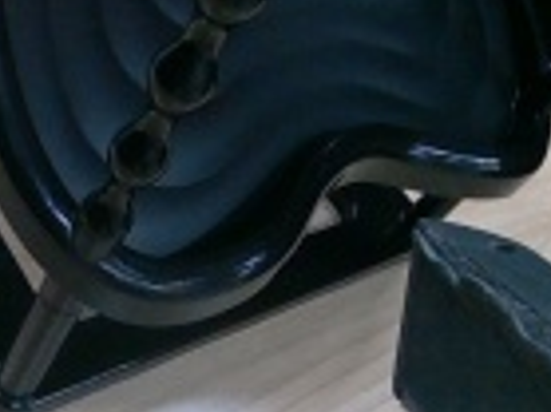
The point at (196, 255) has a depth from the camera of 10.9 inches.
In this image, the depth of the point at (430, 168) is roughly 14.2 inches.
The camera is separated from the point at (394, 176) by 14.0 inches.
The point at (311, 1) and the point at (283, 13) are 0.6 inches apart.
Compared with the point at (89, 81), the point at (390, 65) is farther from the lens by 4.2 inches.
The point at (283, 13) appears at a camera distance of 13.6 inches.
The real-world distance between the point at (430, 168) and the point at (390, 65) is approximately 1.9 inches.
